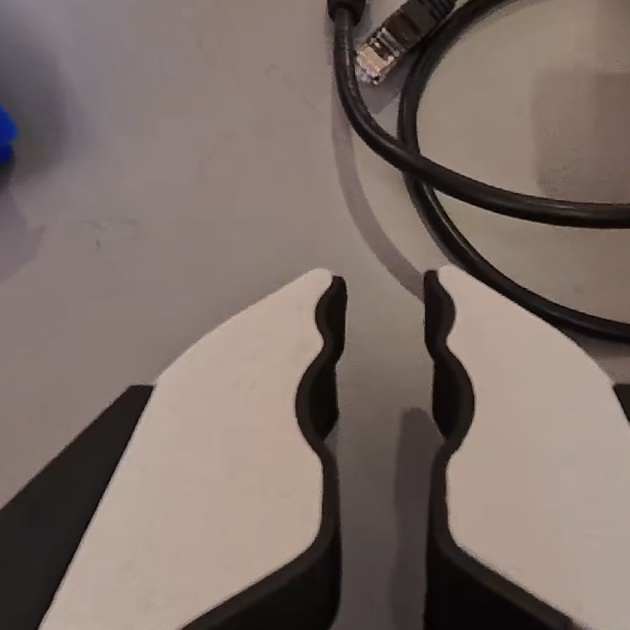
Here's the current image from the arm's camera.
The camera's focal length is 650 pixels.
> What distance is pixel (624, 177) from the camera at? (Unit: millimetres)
191mm
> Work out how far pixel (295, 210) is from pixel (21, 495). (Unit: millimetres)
132mm
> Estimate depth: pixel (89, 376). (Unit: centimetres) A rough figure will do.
19cm
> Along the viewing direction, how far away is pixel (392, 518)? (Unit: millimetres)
163mm
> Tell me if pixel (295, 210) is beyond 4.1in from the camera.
Yes
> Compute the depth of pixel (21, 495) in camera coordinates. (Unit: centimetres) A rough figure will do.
8cm
